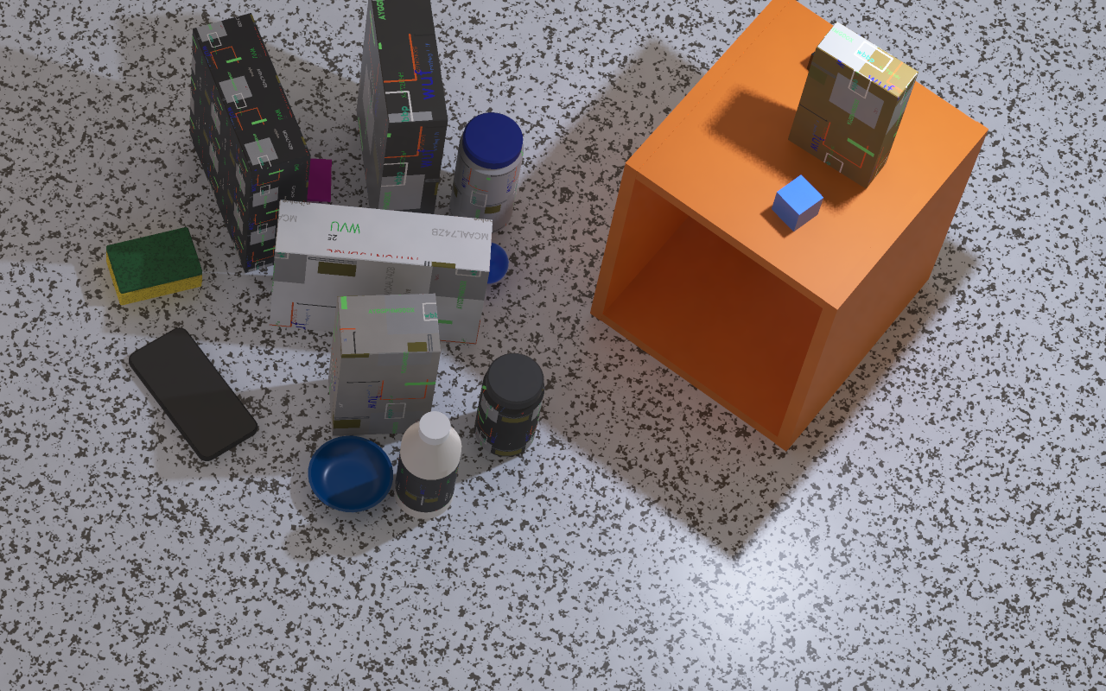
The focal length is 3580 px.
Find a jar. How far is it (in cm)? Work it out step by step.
Pixel: (487, 169)
Edges: (455, 166), (518, 177)
Size in pixels = √((518 − 455)² + (177 − 166)²) = 64 px
Actual size ≈ 6.4 cm
Depth = focal length × actual size / size in pixels = 3580 × 6.4 / 64 = 358.0 cm
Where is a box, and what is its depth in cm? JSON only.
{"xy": [401, 106], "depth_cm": 349.9}
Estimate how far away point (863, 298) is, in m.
3.456
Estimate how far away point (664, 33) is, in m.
3.853
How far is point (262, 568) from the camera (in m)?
3.501
